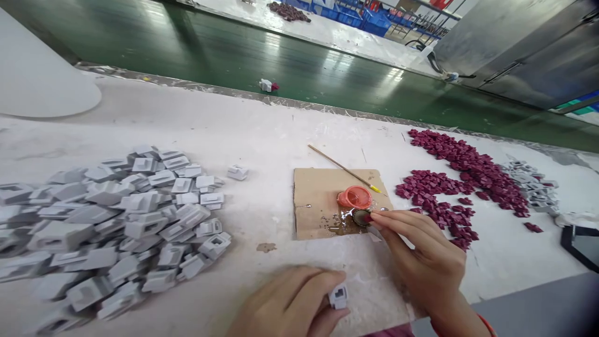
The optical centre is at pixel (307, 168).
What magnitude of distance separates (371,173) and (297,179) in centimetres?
12.8

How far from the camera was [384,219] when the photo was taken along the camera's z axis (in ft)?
0.54

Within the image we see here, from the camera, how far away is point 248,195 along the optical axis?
186mm

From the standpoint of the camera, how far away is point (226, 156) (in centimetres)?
20.2

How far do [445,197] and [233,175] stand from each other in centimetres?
37.5

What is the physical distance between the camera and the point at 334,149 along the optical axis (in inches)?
10.31

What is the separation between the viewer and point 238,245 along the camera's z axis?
0.517ft

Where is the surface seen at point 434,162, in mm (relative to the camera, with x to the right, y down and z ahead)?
(279, -18, 320)

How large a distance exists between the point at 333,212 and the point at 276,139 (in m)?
0.17

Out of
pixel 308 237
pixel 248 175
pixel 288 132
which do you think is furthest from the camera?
pixel 288 132

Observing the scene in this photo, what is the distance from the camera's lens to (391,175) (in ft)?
0.87

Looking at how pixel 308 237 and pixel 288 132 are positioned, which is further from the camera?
pixel 288 132

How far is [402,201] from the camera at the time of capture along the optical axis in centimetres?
24.4

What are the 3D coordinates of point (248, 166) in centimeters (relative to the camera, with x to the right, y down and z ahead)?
(-8.3, -0.4, 20.3)

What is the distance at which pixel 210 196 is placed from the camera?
0.15 m

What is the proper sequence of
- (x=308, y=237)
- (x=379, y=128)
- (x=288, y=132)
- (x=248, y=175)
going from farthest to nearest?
(x=379, y=128), (x=288, y=132), (x=248, y=175), (x=308, y=237)

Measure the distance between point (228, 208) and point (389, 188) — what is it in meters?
0.25

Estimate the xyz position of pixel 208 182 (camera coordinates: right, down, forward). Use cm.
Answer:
(-11.0, 2.0, 16.2)

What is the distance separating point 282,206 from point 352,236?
0.11 m

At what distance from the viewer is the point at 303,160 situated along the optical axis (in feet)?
0.76

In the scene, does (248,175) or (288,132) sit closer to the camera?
(248,175)

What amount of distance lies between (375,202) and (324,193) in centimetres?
8.3
